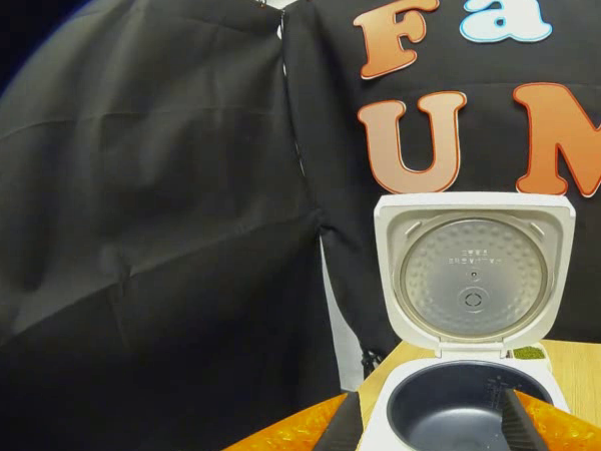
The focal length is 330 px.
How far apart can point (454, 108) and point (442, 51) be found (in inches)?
7.69

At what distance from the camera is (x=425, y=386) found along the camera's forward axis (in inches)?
14.56

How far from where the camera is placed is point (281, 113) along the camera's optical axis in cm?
102.5

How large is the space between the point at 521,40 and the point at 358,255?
90.3 centimetres

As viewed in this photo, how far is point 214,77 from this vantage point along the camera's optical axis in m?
0.815

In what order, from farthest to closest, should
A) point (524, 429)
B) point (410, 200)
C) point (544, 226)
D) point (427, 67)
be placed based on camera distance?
1. point (427, 67)
2. point (410, 200)
3. point (544, 226)
4. point (524, 429)

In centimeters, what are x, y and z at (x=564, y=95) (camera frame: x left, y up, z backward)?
(-50.1, 34.6, -45.4)

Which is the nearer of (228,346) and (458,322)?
(458,322)

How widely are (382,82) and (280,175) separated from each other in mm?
433

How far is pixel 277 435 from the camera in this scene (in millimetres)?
101

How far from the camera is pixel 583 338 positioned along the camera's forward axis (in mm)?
493

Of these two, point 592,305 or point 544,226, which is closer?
point 544,226

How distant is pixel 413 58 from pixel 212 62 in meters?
0.561

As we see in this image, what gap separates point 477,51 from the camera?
1.952 feet

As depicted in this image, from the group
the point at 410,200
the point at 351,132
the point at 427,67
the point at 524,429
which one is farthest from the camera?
the point at 351,132

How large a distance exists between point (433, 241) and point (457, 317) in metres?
0.133

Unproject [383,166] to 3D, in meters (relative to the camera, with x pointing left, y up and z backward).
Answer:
(-0.227, 0.194, -0.887)

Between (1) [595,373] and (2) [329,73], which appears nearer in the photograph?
(1) [595,373]

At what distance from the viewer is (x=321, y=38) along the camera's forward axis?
3.200 feet

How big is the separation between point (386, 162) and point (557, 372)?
751mm

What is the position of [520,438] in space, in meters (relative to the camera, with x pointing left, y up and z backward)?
(-0.075, -0.093, -0.074)

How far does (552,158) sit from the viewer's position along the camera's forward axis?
1.659ft

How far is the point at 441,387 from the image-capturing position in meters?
0.373
